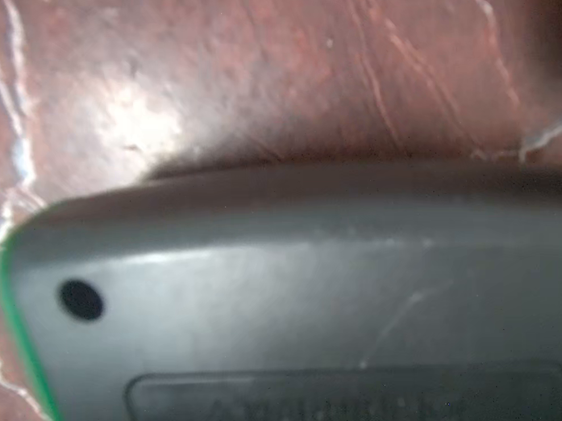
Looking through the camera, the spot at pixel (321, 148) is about 68 millimetres away.
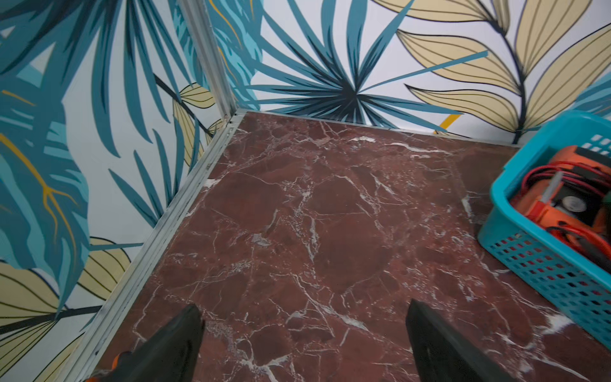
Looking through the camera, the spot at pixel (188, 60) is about 429 millimetres away.
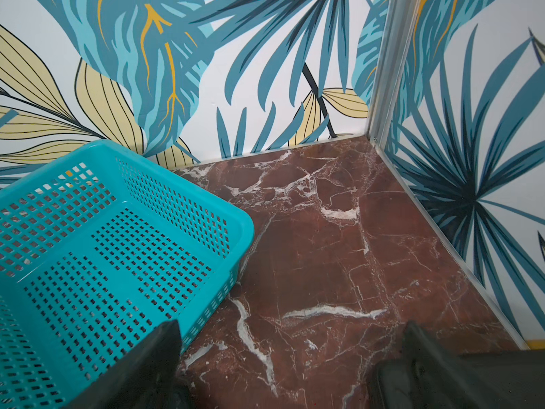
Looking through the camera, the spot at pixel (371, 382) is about 221 millimetres away.
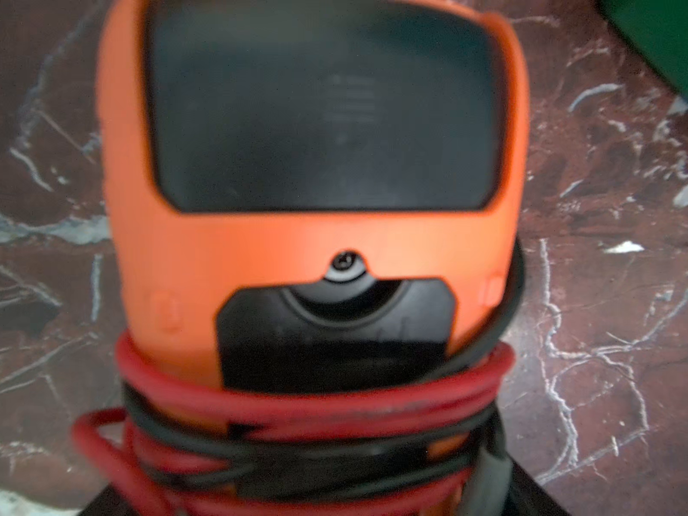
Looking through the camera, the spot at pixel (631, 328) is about 121 millimetres away.
